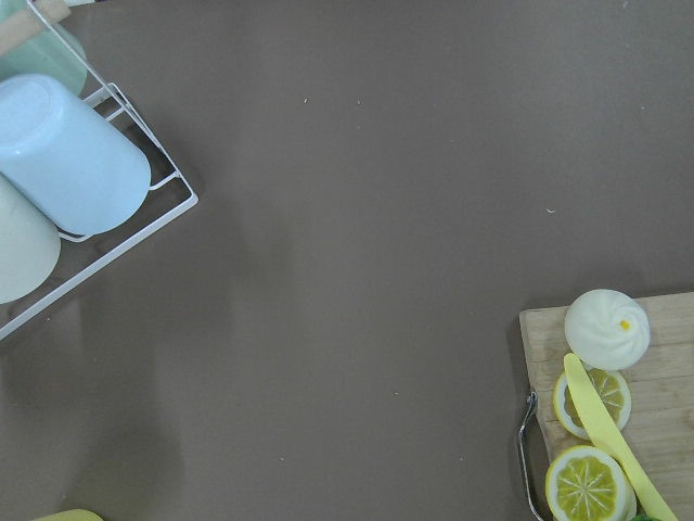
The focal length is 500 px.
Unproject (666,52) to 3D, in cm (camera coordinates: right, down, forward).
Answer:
(29.1, -19.2, 45.8)

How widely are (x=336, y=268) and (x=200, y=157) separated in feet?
0.506

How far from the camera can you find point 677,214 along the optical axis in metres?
0.428

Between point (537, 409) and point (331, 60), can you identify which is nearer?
point (537, 409)

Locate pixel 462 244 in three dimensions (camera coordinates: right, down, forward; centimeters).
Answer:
(9.6, -1.6, 42.3)

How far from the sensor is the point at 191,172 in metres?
0.436

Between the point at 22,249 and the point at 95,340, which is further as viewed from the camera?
the point at 95,340

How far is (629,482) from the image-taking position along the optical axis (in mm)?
359

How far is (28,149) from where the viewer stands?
0.274 meters

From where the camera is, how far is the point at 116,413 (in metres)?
0.397

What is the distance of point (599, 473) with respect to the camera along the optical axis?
35.6 centimetres

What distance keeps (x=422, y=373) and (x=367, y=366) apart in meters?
0.044

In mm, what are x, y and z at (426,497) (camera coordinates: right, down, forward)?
(60, 178, 384)

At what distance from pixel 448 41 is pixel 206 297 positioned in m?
0.314

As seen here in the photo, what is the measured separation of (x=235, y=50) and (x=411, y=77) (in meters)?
0.161

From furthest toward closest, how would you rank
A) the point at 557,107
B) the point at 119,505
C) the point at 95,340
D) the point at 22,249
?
1. the point at 557,107
2. the point at 95,340
3. the point at 119,505
4. the point at 22,249

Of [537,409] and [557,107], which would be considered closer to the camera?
[537,409]

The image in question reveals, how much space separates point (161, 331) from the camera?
410 millimetres

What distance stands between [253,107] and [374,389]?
26.4 cm

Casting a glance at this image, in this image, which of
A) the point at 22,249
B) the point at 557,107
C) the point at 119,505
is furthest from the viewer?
the point at 557,107

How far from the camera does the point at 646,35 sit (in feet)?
1.512

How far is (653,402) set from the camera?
0.383m
